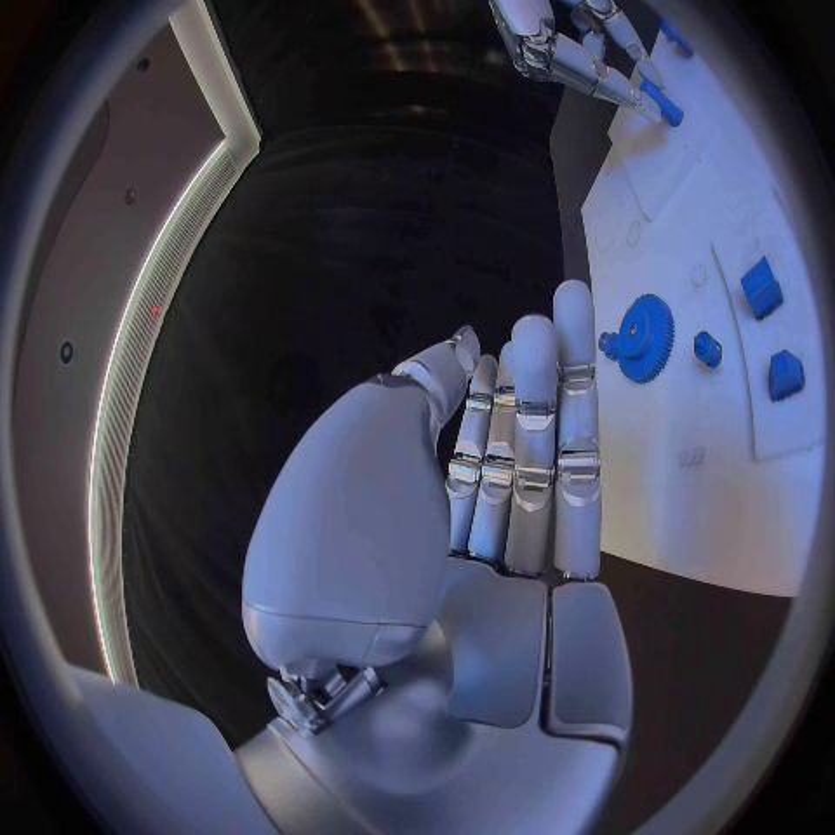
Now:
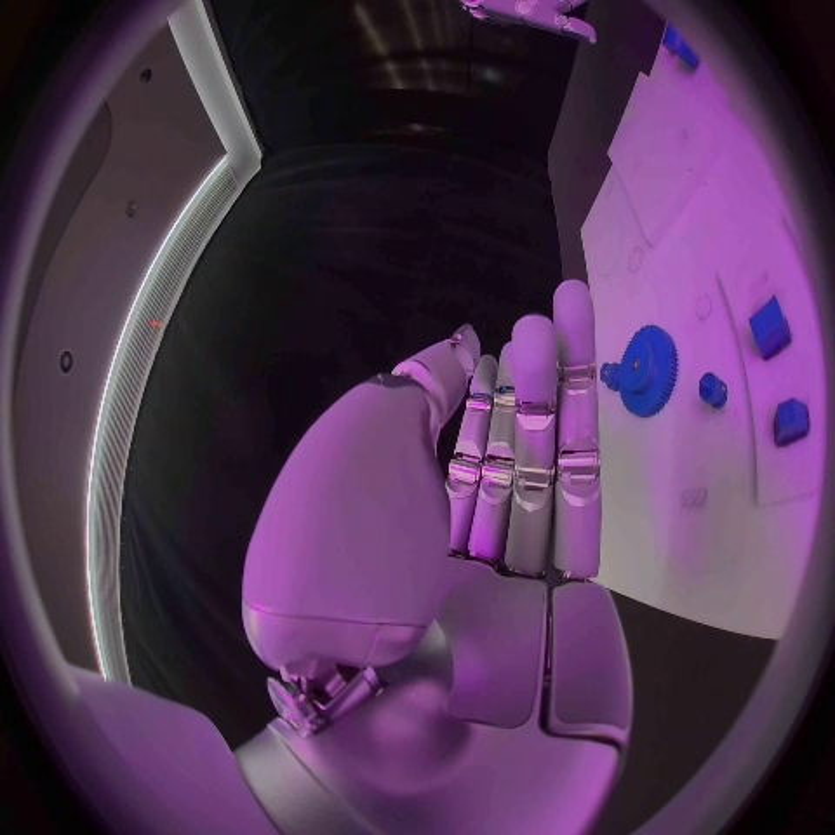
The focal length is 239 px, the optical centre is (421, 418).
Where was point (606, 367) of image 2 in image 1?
[604, 337]
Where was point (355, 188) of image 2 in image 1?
[356, 171]
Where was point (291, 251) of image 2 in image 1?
[292, 234]
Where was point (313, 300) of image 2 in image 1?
[315, 281]
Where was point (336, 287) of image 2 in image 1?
[338, 269]
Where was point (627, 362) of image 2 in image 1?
[625, 330]
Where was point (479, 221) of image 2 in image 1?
[480, 203]
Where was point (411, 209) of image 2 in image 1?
[412, 191]
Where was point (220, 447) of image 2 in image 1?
[223, 430]
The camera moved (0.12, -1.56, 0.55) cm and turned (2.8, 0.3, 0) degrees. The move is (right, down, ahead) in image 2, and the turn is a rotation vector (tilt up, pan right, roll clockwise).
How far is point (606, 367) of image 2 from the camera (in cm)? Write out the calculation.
Match in image 1: (604, 337)
Lens distortion: too large to triangulate
Depth ≈ 18.2 cm
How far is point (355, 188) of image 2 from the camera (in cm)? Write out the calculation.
Match in image 1: (356, 171)
Lens distortion: too large to triangulate
Depth ≈ 81.3 cm
